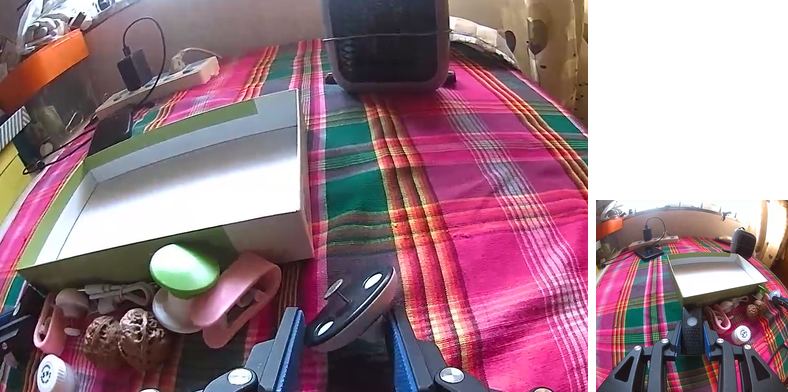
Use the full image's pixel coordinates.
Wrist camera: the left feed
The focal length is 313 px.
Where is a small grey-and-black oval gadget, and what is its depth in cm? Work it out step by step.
Pixel: (352, 303)
Opposite edges: (308, 346), (394, 267)
Apparent size = √((394 - 308)² + (346 - 267)²) = 117 px
True size ≈ 4.2 cm
Depth = focal length · true size / apparent size = 313 · 4.2 / 117 = 11.2 cm
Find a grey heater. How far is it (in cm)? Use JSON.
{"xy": [384, 34], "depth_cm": 23.3}
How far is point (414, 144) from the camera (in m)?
0.224
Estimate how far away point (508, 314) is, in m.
0.128
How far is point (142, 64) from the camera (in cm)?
41.1
